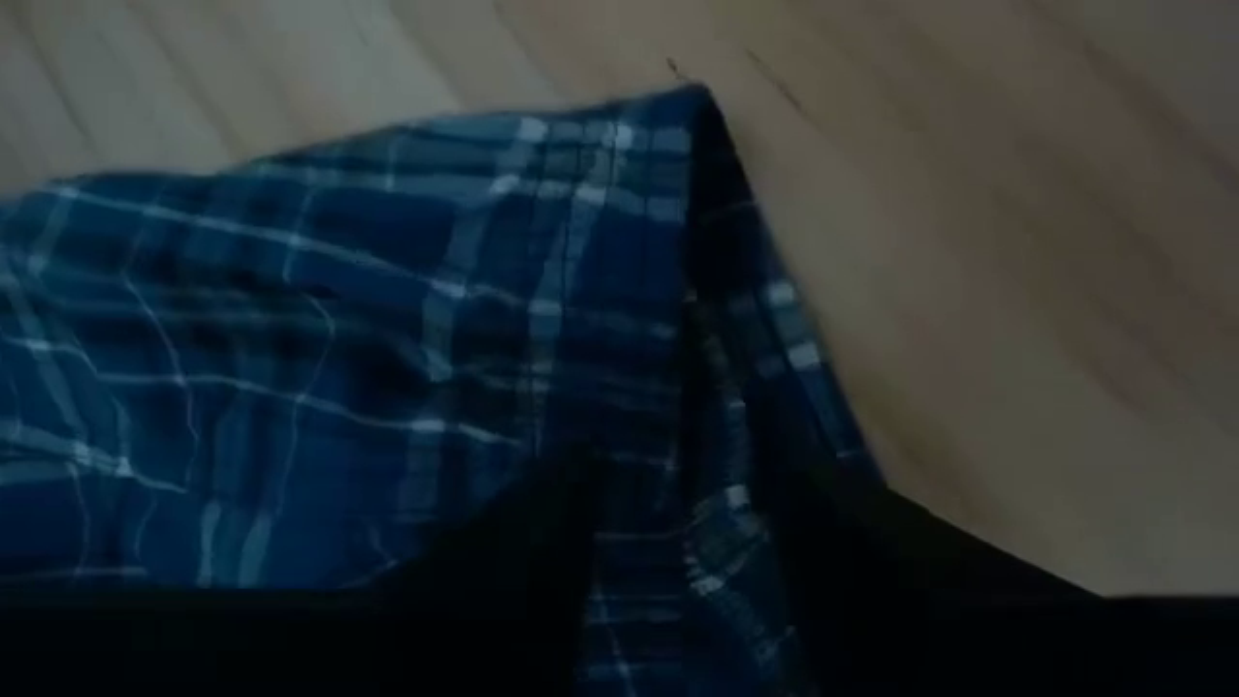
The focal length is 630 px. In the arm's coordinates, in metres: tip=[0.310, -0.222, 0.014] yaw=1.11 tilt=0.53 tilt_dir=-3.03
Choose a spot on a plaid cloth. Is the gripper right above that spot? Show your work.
Plaid cloth: pixel (324, 328)
Spot straight below the gripper: (698, 451)
Gap right in the image ~ -0.087 m
Gap up in the image ~ 0.026 m
Image right, in the arm's axes = (cos(yaw), sin(yaw)) = (cos(1.11), sin(1.11)) = (0.445, 0.896)
Image up, in the arm's axes = (-sin(yaw), cos(yaw)) = (-0.896, 0.445)
Move = gap right * image right + gap up * image up = -0.087 * (0.445, 0.896) + 0.026 * (-0.896, 0.445) = (-0.062, -0.066) m
Target = tip + move = (0.310, -0.222) + (-0.062, -0.066) = (0.248, -0.288) m
Length of the move = sqrt((-0.062)**2 + (-0.066)**2) = 0.091 m
Lined up (within 0.02 m)? 0.091 >= 0.02, so no
